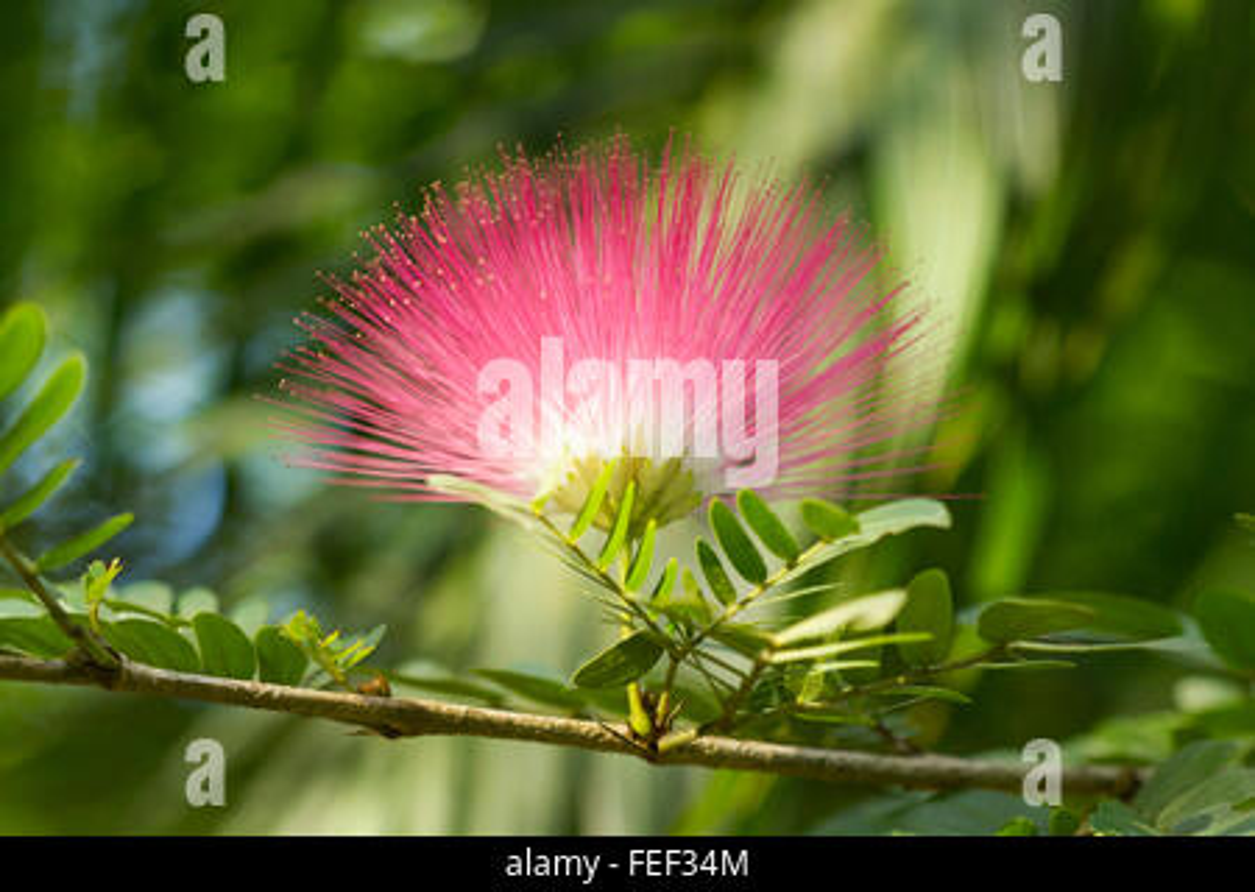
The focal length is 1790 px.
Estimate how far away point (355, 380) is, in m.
0.193
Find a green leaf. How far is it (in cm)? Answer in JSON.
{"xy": [874, 531], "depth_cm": 16.9}
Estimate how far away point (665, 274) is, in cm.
18.4
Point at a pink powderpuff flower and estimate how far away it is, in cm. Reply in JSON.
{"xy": [609, 338], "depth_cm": 18.4}
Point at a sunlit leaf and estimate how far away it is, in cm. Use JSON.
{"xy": [846, 617], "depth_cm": 15.5}
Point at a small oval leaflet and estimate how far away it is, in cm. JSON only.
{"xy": [620, 662], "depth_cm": 17.8}
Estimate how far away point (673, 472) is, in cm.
18.4
